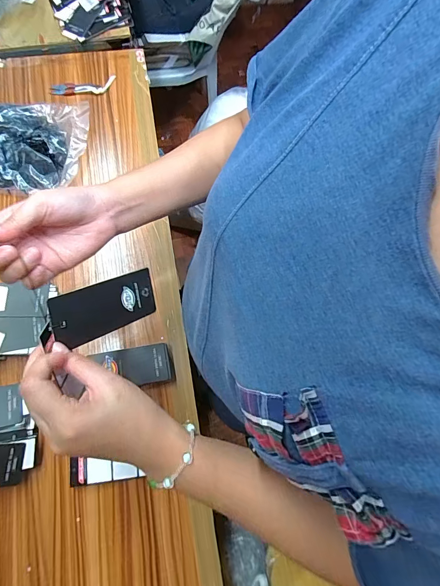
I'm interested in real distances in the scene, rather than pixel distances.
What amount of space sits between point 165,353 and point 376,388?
33.0 centimetres

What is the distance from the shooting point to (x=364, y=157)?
0.178 metres

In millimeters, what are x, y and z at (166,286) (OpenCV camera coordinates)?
(-91, -15, 526)

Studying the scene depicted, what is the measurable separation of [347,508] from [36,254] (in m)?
0.251

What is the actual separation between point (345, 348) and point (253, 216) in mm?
100

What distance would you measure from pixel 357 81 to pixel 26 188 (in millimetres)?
531

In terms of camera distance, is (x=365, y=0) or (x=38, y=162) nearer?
(x=365, y=0)

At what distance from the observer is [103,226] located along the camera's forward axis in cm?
28.3

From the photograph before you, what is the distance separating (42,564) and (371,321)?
51.1 centimetres

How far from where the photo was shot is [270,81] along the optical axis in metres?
0.270

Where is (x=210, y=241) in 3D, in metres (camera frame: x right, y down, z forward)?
(-0.010, -0.045, 0.267)

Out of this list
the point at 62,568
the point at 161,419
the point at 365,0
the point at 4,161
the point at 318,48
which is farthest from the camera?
the point at 4,161

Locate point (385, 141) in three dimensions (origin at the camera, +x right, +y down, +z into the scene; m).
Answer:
(0.082, -0.078, 0.169)

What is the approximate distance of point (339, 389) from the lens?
0.195 metres

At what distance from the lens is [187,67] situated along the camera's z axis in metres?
1.181

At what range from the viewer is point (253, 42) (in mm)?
1865

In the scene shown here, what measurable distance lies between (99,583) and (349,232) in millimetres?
514

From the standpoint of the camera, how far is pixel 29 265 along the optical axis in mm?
231

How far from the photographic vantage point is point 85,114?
527 millimetres

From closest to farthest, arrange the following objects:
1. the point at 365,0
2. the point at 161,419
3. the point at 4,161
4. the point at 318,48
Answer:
the point at 365,0 < the point at 318,48 < the point at 161,419 < the point at 4,161

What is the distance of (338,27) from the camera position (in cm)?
18.2

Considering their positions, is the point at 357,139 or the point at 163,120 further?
the point at 163,120

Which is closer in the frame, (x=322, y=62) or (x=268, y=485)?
(x=322, y=62)
